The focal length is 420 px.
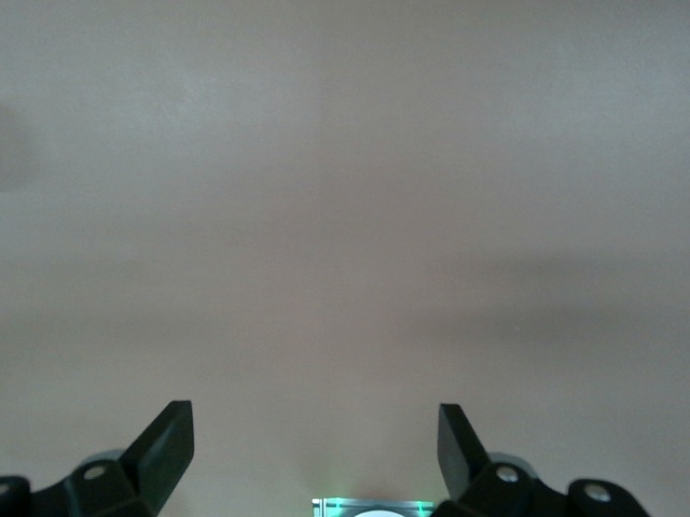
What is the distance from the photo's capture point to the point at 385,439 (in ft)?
2.110

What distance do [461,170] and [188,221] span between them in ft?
1.222

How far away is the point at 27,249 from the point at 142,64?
312mm

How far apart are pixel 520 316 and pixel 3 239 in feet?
2.420

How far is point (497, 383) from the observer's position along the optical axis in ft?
2.005

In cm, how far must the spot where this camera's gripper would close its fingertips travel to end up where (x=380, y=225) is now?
41.4

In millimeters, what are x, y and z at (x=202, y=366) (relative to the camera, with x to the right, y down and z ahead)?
(-219, 160, 624)

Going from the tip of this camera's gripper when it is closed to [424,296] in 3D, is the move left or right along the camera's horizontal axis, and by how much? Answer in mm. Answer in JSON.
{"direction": "right", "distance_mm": 117}

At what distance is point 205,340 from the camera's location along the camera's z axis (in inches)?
24.14

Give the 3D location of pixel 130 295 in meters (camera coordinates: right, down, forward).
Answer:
(-0.314, 0.051, 0.600)

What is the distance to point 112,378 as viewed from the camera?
0.635 metres

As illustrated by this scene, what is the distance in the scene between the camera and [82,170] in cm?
55.8

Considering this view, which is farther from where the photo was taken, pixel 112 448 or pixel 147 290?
pixel 112 448

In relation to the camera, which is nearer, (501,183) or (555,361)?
(501,183)

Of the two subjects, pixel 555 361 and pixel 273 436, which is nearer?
pixel 555 361

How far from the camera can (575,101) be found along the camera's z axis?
0.513 m

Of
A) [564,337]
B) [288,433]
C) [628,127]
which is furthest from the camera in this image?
[288,433]

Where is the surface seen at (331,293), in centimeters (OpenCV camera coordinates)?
(-2.3, 4.7, 58.7)

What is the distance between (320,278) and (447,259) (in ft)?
0.579

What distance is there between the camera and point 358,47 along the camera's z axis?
1.661 ft

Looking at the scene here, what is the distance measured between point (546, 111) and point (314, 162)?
0.977 ft

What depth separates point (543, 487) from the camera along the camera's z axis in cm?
10.5

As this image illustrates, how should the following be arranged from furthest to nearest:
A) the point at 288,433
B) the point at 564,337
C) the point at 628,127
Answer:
1. the point at 288,433
2. the point at 564,337
3. the point at 628,127

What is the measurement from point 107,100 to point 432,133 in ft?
1.384

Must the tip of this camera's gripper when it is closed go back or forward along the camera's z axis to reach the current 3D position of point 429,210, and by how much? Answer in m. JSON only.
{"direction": "forward", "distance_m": 0.389}

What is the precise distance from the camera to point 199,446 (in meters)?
0.659

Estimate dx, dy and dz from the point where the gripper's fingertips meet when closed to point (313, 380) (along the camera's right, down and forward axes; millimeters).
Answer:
(-41, 120, 459)
